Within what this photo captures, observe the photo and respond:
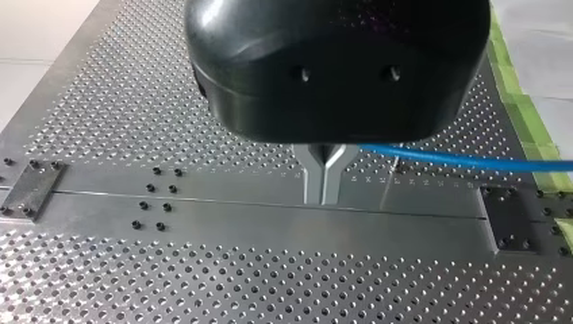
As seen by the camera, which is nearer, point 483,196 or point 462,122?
point 483,196

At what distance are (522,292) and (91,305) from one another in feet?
1.58

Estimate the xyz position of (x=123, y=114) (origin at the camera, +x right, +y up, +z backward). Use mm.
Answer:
(-266, 97, -655)

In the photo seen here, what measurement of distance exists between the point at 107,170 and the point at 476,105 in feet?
1.92

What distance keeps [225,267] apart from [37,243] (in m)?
0.23

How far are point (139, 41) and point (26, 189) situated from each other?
0.37 meters

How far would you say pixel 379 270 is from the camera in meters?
0.48

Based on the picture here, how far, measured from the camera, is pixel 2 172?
1.873ft

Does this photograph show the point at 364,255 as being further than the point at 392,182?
No

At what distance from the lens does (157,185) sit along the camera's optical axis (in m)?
0.56

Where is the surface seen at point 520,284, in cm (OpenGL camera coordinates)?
(26.6, -12.7, -47.7)

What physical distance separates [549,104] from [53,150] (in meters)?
0.79

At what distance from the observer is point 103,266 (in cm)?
48.2

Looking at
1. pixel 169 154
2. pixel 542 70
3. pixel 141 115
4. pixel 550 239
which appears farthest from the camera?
pixel 542 70

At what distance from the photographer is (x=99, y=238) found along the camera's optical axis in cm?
50.5

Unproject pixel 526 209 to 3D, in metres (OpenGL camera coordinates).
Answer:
(0.311, -0.047, -0.545)

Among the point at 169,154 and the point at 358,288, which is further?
the point at 169,154

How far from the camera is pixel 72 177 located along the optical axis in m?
0.57

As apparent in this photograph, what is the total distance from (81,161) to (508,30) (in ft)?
2.75

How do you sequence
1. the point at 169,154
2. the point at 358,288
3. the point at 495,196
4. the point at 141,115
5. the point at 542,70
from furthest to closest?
the point at 542,70 → the point at 141,115 → the point at 169,154 → the point at 495,196 → the point at 358,288

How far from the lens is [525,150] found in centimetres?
61.8

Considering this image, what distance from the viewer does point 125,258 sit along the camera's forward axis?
48.8 centimetres

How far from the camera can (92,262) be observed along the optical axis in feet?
1.59
